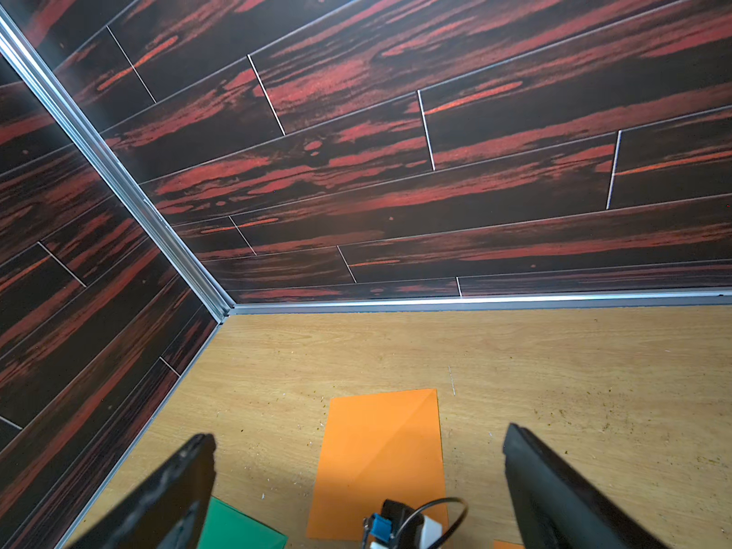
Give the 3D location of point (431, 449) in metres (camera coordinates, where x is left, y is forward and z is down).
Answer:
(-0.093, 0.444, 0.233)

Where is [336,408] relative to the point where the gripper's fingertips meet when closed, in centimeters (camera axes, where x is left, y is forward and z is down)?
(4.9, 44.5, 17.0)

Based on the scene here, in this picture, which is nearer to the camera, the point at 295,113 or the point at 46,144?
the point at 295,113

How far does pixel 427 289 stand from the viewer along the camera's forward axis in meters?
0.662

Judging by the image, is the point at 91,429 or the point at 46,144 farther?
the point at 91,429

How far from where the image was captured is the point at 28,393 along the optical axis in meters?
0.545

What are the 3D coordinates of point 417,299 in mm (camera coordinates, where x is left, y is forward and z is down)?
(-111, 680, 52)

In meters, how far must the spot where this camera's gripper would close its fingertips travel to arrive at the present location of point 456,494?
0.387

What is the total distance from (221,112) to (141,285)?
0.471m

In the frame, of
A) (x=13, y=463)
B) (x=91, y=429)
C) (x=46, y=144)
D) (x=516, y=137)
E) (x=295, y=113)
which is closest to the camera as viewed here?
(x=516, y=137)

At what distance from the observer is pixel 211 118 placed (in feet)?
1.734

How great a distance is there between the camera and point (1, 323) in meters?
0.517

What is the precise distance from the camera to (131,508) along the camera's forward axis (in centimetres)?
6.3

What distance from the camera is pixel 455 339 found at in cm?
56.6

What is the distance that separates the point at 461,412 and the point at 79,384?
2.476 feet

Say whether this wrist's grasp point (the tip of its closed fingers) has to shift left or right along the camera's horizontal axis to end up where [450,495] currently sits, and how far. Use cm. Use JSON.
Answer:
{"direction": "right", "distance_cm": 11.0}

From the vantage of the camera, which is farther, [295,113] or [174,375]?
[174,375]

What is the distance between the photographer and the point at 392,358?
0.580 meters

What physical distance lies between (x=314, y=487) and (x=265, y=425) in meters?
0.156

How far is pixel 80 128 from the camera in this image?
60.9 cm

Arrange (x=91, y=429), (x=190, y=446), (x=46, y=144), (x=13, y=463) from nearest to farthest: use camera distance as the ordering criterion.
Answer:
(x=190, y=446), (x=13, y=463), (x=46, y=144), (x=91, y=429)

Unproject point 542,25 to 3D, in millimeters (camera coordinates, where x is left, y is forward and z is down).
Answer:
(-199, 354, -263)

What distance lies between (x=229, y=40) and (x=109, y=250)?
0.527 m

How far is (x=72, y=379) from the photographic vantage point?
605mm

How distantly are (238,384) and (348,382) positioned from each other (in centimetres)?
26.3

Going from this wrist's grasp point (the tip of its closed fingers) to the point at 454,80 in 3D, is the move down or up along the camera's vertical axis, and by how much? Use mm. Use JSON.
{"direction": "up", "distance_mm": 288}

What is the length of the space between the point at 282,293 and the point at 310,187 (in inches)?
13.21
